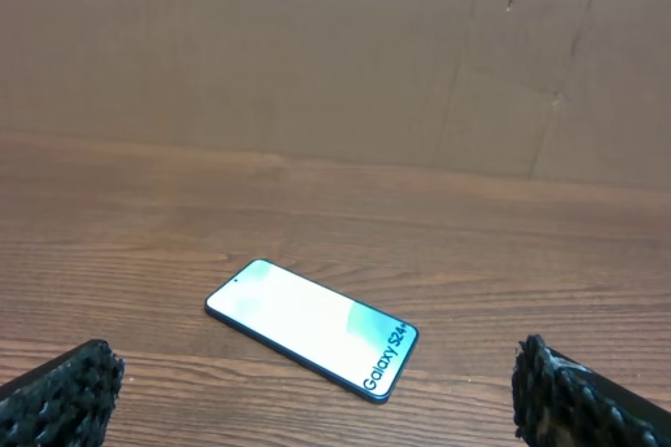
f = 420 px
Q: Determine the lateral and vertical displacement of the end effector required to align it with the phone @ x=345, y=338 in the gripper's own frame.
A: right: 17 mm, down: 146 mm
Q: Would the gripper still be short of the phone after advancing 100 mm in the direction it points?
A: yes
